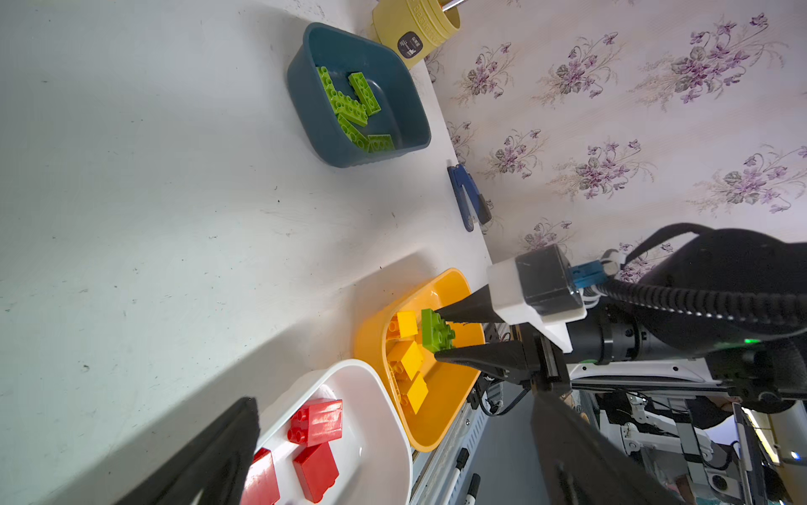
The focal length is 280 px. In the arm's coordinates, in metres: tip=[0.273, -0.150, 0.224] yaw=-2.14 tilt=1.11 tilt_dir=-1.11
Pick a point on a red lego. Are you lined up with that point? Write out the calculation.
Red lego: pixel (315, 465)
Going straight down, the gripper lands at: (200, 395)
Gap right in the picture ≈ 0.108 m
Gap up in the picture ≈ -0.061 m
Picture right, in the arm's axes = (cos(yaw), sin(yaw)) = (cos(-2.14), sin(-2.14)) = (-0.539, -0.842)
Picture up, in the arm's axes = (-sin(yaw), cos(yaw)) = (0.842, -0.539)
Move = gap right × picture right + gap up × picture up = 0.108 × (-0.539, -0.842) + (-0.061) × (0.842, -0.539) = (-0.110, -0.058) m
Target = tip + move = (0.273, -0.150) + (-0.110, -0.058) = (0.163, -0.208) m
Length of the move = √((-0.110)² + (-0.058)²) = 0.124 m
Lined up (within 0.02 m)? 0.124 ≥ 0.02, so no
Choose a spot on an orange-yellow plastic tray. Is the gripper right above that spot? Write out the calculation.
Orange-yellow plastic tray: pixel (449, 379)
Going straight down, the gripper lands at: (200, 395)
Gap right in the picture ≈ 0.329 m
Gap up in the picture ≈ 0.010 m
Picture right, in the arm's axes = (cos(yaw), sin(yaw)) = (cos(-2.14), sin(-2.14)) = (-0.539, -0.842)
Picture up, in the arm's axes = (-sin(yaw), cos(yaw)) = (0.842, -0.539)
Move = gap right × picture right + gap up × picture up = 0.329 × (-0.539, -0.842) + 0.010 × (0.842, -0.539) = (-0.169, -0.282) m
Target = tip + move = (0.273, -0.150) + (-0.169, -0.282) = (0.104, -0.432) m
Length of the move = √((-0.169)² + (-0.282)²) = 0.329 m
Lined up (within 0.02 m)? 0.329 ≥ 0.02, so no
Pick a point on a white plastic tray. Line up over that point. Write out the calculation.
White plastic tray: pixel (371, 449)
Going straight down, the gripper lands at: (200, 395)
Gap right in the picture ≈ 0.181 m
Gap up in the picture ≈ -0.058 m
Picture right, in the arm's axes = (cos(yaw), sin(yaw)) = (cos(-2.14), sin(-2.14)) = (-0.539, -0.842)
Picture up, in the arm's axes = (-sin(yaw), cos(yaw)) = (0.842, -0.539)
Move = gap right × picture right + gap up × picture up = 0.181 × (-0.539, -0.842) + (-0.058) × (0.842, -0.539) = (-0.146, -0.121) m
Target = tip + move = (0.273, -0.150) + (-0.146, -0.121) = (0.127, -0.271) m
Length of the move = √((-0.146)² + (-0.121)²) = 0.190 m
Lined up before the move (within 0.02 m)? 0.190 ≥ 0.02, so no
